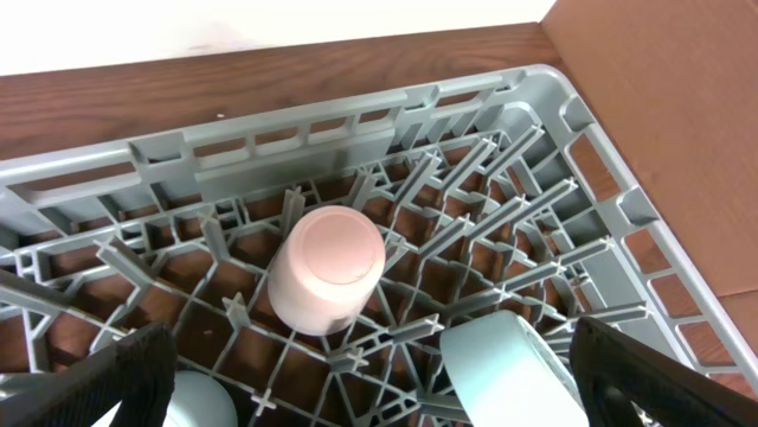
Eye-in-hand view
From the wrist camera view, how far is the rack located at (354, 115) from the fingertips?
around 21.9 centimetres

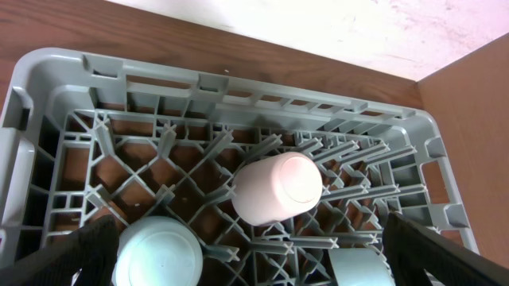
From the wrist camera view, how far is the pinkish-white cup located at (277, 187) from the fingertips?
around 13.7 centimetres

